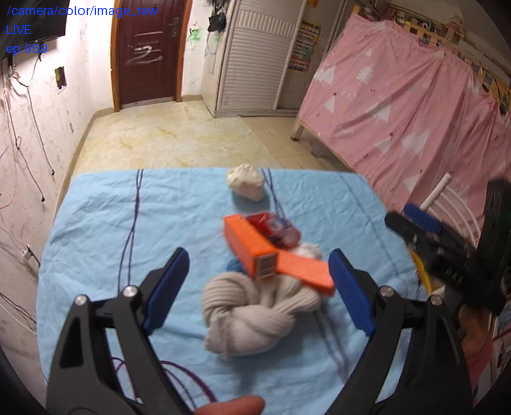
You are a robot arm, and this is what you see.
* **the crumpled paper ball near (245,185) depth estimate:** 10.0in
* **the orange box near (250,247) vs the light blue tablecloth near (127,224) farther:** The light blue tablecloth
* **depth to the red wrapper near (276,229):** 8.1in
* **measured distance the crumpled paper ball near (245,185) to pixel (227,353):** 7.7in
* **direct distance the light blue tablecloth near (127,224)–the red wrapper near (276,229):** 7.2in
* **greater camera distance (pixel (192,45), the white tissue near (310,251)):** Pixel (192,45)
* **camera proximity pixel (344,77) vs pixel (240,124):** Pixel (344,77)
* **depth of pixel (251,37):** 55.7in
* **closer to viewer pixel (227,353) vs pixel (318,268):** Pixel (227,353)
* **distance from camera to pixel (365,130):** 50.3in
